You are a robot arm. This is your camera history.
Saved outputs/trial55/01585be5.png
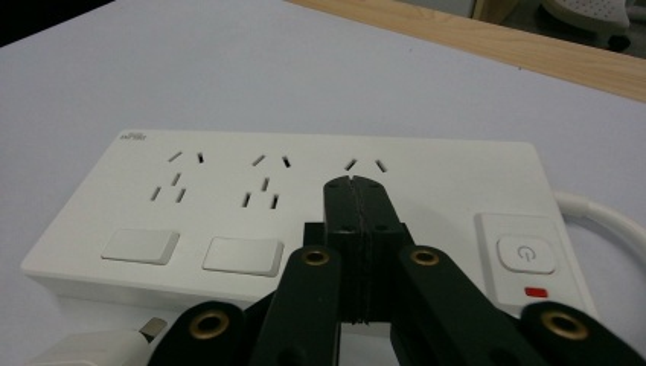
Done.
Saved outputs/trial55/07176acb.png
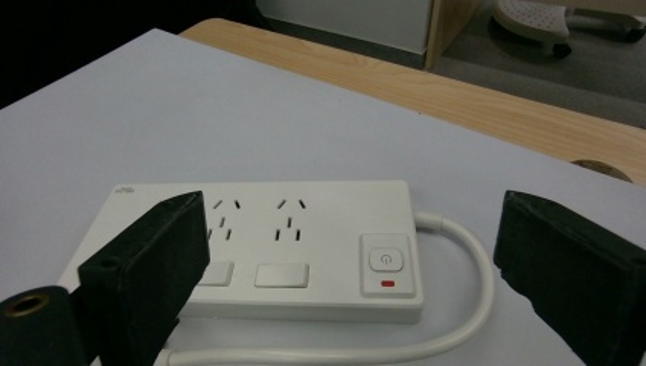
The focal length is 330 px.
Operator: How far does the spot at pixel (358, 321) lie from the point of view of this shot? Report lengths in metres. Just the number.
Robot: 0.185
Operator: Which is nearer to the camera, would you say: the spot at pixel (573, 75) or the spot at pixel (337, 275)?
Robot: spot at pixel (337, 275)
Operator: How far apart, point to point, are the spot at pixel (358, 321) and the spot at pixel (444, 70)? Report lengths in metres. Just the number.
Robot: 1.406
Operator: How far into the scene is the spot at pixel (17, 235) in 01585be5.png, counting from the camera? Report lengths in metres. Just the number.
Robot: 0.173
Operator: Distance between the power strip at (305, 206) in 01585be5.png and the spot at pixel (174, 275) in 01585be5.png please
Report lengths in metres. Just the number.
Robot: 0.057
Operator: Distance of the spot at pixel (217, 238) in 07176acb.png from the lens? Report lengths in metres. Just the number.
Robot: 0.205
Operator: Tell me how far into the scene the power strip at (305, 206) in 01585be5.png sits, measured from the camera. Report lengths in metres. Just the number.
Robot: 0.139
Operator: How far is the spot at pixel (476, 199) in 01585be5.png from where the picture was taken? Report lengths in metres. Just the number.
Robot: 0.134
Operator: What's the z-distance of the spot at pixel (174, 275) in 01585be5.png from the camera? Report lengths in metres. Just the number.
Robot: 0.124
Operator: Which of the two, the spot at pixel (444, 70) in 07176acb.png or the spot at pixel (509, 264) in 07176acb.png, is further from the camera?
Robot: spot at pixel (444, 70) in 07176acb.png
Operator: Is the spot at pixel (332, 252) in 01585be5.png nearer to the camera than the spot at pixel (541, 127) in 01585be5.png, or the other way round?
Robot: spot at pixel (332, 252) in 01585be5.png
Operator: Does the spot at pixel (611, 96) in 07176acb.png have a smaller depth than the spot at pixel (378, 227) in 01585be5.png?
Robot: No.
